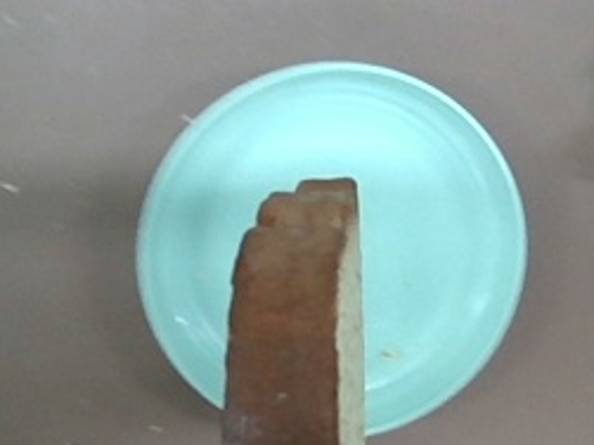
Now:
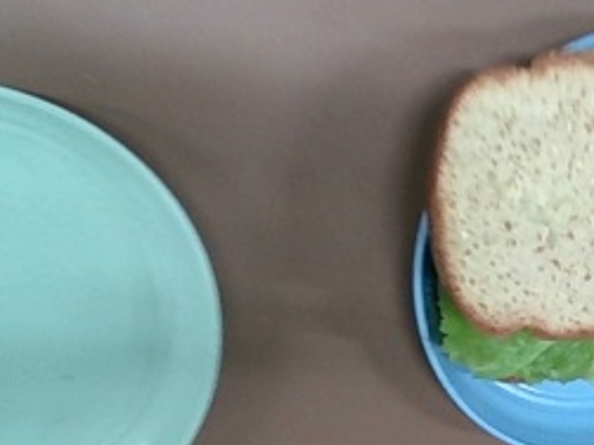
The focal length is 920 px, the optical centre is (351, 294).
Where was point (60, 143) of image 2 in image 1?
[396, 101]
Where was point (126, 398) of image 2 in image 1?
[454, 295]
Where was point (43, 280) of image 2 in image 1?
[388, 209]
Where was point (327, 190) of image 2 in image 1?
[582, 111]
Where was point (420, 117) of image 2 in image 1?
out of view
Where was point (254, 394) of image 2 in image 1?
[545, 282]
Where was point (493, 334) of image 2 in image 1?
out of view
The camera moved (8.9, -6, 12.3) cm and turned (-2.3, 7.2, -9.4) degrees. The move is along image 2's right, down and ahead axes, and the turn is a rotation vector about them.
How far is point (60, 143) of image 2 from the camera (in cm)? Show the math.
Match in image 1: (396, 101)
Lens distortion: small
With the camera's turn undone = (396, 101) rotated by (2.3, -7.2, 9.4) degrees = (315, 63)
Parallax in x = 315 - 60 = 255 px
Pixels from centre = 315 - 351 = -36 px
Depth = (focal length · move right - pixels from centre · move ahead) / parallax = (920 · 8.9 - (-36) · 12.3) / 255 = (8188 - (-442.8)) / 255 = 8630.8 / 255 = 33.8 cm
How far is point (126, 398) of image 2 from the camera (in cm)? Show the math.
Match in image 1: (454, 295)
Lens distortion: small
With the camera's turn undone = (454, 295) rotated by (2.3, -7.2, 9.4) degrees = (340, 266)
Parallax in x = 340 - 126 = 214 px
Pixels from centre = 340 - 351 = -11 px
Depth = (focal length · move right - pixels from centre · move ahead) / parallax = (920 · 8.9 - (-11) · 12.3) / 214 = (8188 - (-135.3)) / 214 = 8323.3 / 214 = 38.9 cm
